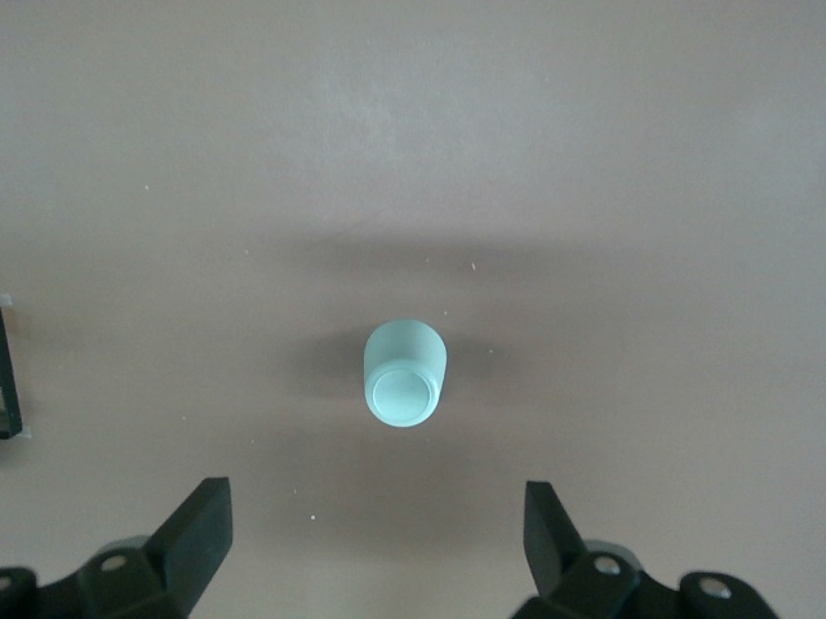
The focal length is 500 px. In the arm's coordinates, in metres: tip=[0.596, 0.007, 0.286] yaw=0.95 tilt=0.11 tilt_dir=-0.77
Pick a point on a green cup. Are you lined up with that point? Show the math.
Green cup: at (407, 374)
Where the gripper would land: (405, 305)
Offset right in the image ≈ 0.002 m
Offset up in the image ≈ -0.033 m
Image right, in the arm's axes = (cos(yaw), sin(yaw)) = (cos(0.95), sin(0.95)) = (0.582, 0.813)
Image up, in the arm's axes = (-sin(yaw), cos(yaw)) = (-0.813, 0.582)
Move = offset right × image right + offset up × image up = 0.002 × (0.582, 0.813) + (-0.033) × (-0.813, 0.582) = (0.028, -0.018) m
Target = tip + move = (0.596, 0.007) + (0.028, -0.018) = (0.624, -0.011) m
Length of the move = √(0.028² + (-0.018)²) = 0.033 m
Lined up (within 0.02 m)? 0.033 ≥ 0.02, so no
